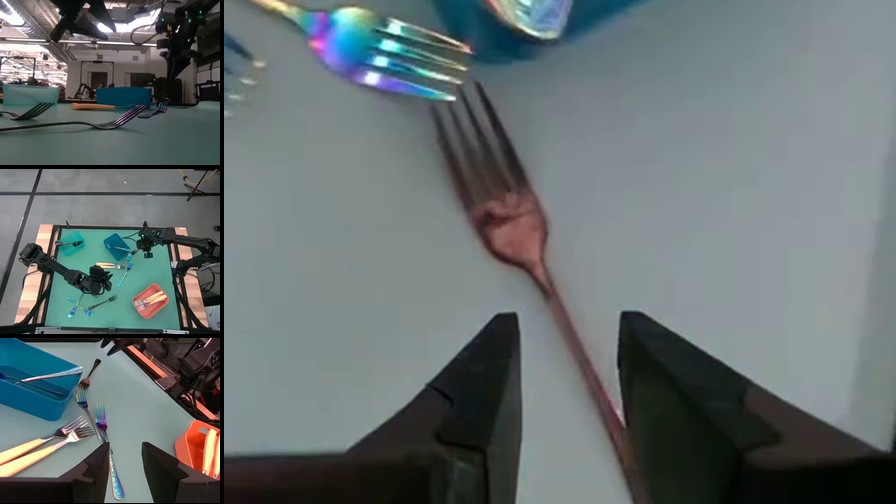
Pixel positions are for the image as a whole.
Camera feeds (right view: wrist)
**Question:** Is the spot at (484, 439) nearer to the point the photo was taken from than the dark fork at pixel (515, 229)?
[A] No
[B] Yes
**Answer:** B

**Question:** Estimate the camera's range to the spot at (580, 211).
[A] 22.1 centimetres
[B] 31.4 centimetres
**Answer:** A

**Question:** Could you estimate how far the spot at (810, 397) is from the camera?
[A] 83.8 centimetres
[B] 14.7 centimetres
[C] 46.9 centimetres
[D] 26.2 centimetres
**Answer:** D

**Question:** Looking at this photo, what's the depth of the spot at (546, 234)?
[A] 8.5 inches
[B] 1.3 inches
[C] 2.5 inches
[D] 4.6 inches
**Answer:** A

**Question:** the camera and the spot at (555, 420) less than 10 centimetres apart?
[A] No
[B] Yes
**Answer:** A

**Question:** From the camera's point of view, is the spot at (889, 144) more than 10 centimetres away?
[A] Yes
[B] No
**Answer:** A

